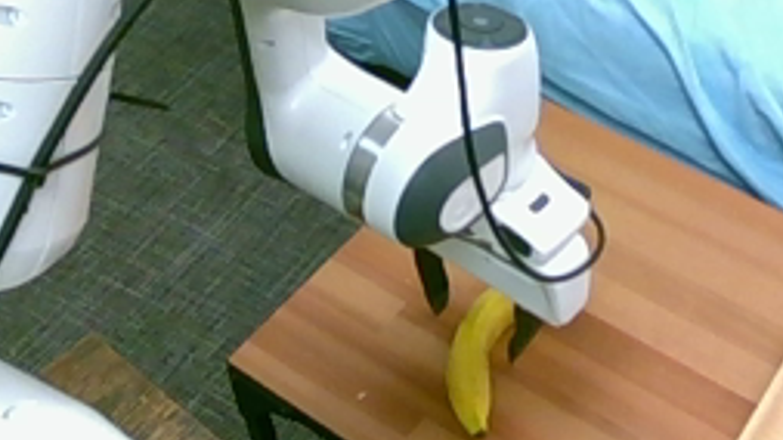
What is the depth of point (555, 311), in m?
1.00
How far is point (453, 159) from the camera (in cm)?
83.2
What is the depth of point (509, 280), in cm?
101.7
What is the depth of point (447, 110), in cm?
84.8
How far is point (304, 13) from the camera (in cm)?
72.1
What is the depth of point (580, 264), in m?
0.98
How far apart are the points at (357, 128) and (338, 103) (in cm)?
2.6
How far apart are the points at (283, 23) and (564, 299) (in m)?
0.35
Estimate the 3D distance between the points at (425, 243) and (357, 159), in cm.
7.4
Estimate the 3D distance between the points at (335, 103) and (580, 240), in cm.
23.5
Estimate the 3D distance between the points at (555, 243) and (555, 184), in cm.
5.2
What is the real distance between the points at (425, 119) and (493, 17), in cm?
9.8
